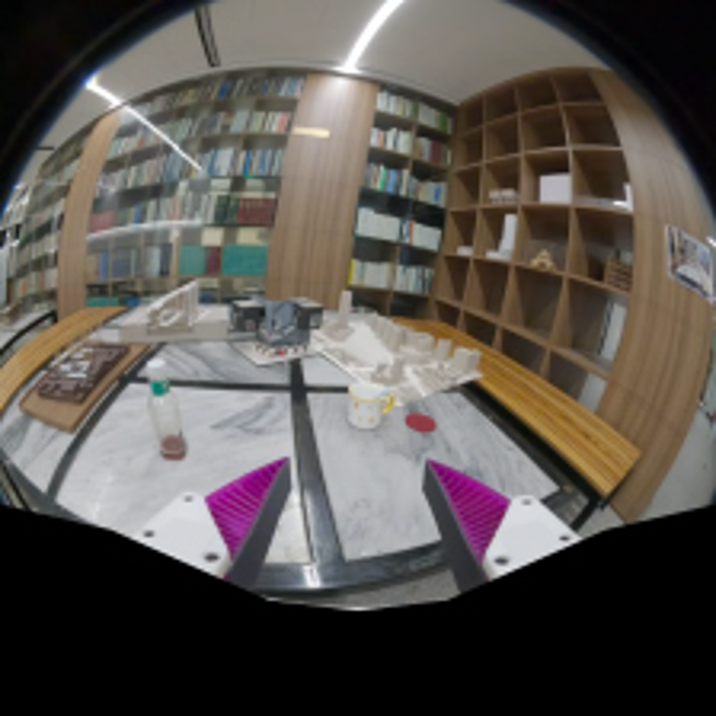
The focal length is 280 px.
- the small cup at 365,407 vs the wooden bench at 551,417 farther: wooden bench
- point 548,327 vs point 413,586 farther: point 548,327
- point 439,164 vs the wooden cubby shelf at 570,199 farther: point 439,164
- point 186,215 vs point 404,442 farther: point 186,215
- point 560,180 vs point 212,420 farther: point 560,180
